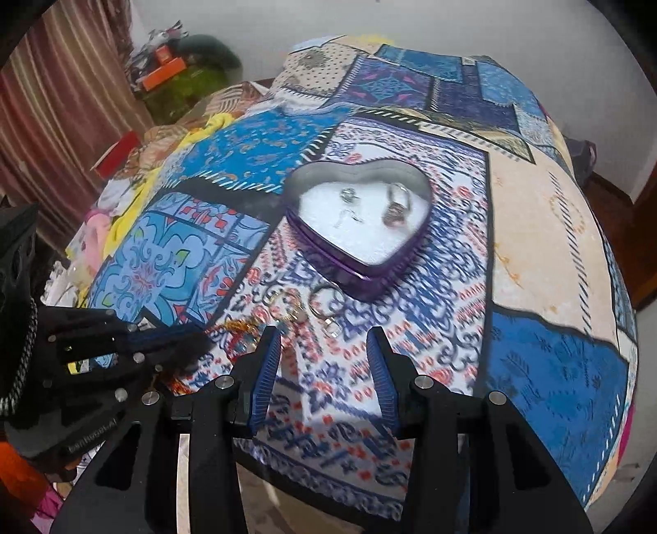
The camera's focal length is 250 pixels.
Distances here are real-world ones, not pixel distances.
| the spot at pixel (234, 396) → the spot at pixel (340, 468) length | 0.061 m |
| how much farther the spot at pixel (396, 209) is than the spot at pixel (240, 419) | 0.084 m |
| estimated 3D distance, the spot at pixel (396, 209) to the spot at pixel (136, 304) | 0.224 m |
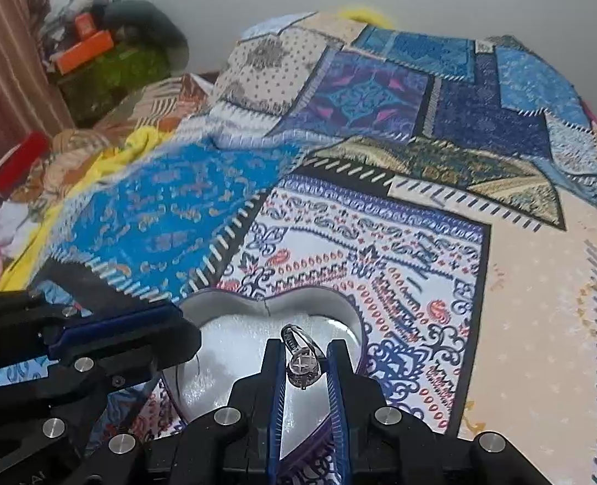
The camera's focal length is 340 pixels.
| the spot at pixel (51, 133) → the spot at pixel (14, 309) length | 1.905 m |
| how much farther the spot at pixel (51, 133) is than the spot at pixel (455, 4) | 0.450 m |
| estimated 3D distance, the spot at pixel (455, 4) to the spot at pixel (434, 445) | 1.453 m |
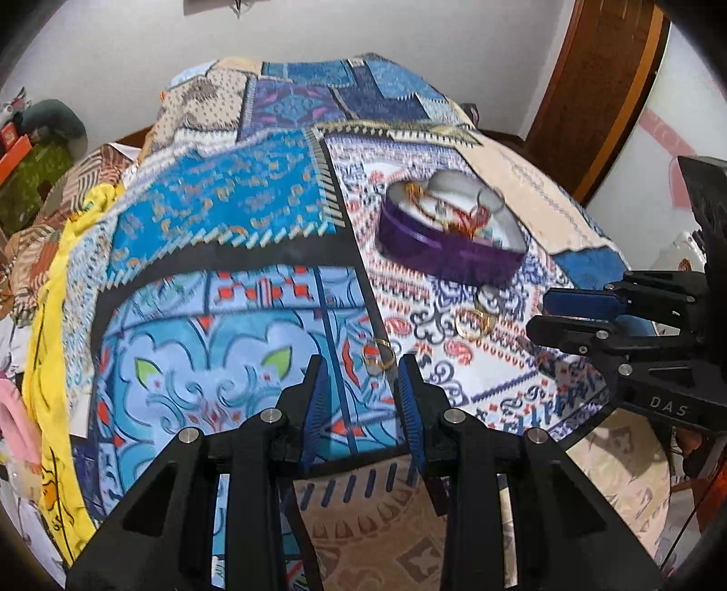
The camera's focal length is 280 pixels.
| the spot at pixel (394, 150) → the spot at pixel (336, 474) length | 0.297 m |
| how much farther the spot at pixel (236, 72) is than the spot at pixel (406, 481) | 0.348 m |
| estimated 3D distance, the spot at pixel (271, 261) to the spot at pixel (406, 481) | 0.146 m |
